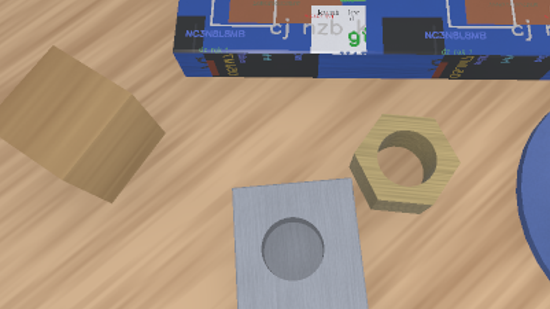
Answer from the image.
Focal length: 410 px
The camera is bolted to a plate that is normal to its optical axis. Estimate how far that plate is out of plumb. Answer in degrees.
71
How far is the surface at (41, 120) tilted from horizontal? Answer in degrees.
0
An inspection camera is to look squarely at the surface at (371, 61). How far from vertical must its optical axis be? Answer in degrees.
89
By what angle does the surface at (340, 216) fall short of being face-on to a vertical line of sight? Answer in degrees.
0
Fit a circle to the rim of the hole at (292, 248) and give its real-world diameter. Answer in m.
0.021
